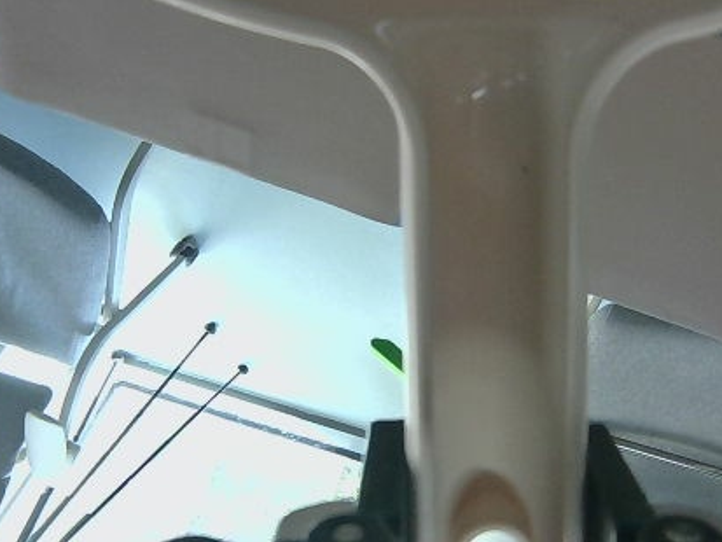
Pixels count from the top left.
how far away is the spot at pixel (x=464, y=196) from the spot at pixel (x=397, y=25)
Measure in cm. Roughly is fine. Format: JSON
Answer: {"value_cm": 3}
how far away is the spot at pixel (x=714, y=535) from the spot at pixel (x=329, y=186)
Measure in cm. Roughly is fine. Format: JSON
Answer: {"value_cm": 33}
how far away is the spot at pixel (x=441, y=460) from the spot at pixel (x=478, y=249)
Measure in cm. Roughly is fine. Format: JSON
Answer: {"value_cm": 4}
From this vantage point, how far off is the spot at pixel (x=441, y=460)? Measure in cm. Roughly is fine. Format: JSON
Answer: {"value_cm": 13}
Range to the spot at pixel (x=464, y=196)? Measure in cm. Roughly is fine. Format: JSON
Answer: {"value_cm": 13}
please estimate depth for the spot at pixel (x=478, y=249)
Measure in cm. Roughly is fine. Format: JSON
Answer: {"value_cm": 13}
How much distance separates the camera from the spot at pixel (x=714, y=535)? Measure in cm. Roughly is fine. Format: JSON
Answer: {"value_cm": 10}
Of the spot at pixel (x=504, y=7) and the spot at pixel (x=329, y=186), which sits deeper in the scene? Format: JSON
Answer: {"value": "spot at pixel (x=329, y=186)"}
